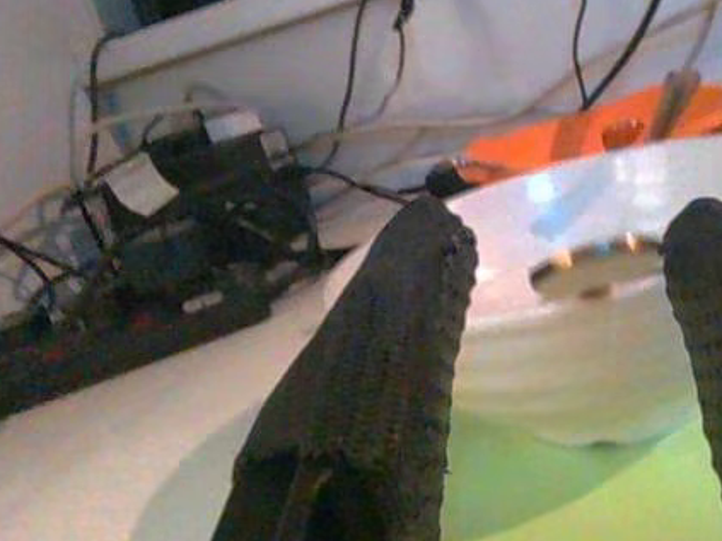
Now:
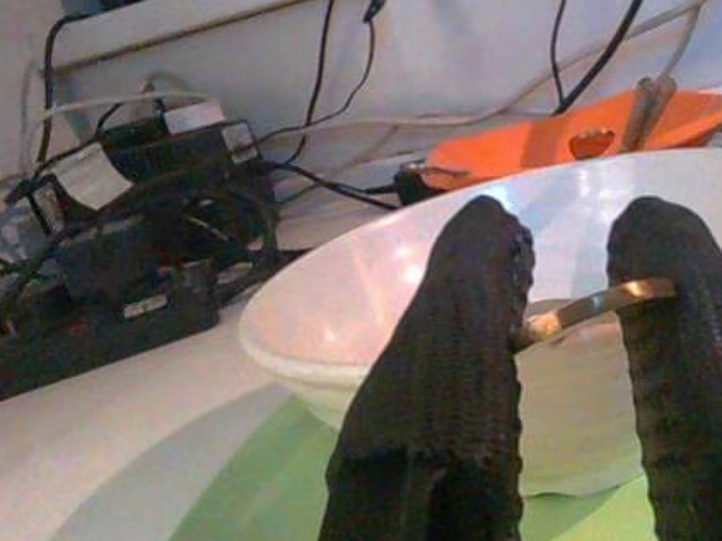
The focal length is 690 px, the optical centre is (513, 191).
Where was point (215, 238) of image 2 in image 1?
[261, 238]
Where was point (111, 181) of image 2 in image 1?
[159, 189]
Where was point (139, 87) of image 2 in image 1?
[178, 99]
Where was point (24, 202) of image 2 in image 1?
[77, 211]
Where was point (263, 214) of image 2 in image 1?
[305, 215]
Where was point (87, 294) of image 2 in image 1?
[146, 293]
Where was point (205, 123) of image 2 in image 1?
[244, 132]
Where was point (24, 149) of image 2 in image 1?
[74, 161]
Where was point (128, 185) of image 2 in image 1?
[175, 192]
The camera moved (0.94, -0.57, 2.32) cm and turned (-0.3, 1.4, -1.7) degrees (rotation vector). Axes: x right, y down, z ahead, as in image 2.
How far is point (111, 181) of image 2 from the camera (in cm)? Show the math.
Same point in image 1: (159, 189)
Lens distortion: small
Corrected for the turn = (159, 189) rotated by (0.3, -1.4, 1.7) degrees = (138, 174)
Shift in x = 138 − 111 = 27 px
Pixels from centre = 138 − 513 = -375 px
Depth = (focal length × move right − pixels from centre × move ahead) ÷ shift = (690 × 0.94 − (-375) × 2.32) ÷ 27 = (648.6 − (-870)) ÷ 27 = 1518.6 ÷ 27 = 56.2 cm
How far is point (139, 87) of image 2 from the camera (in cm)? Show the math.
Same point in image 1: (178, 99)
Lens distortion: small
Corrected for the turn = (178, 99) rotated by (0.3, -1.4, 1.7) degrees = (160, 84)
Shift in x = 160 − 139 = 21 px
Pixels from centre = 160 − 513 = -353 px
Depth = (focal length × move right − pixels from centre × move ahead) ÷ shift = (690 × 0.94 − (-353) × 2.32) ÷ 21 = (648.6 − (-818.96)) ÷ 21 = 1467.56 ÷ 21 = 69.9 cm
